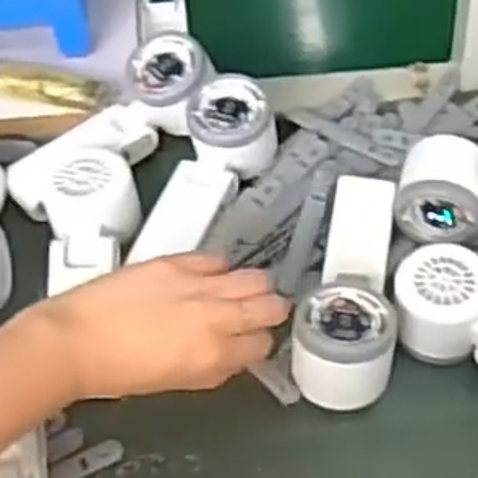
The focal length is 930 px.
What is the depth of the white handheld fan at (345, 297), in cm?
57.2
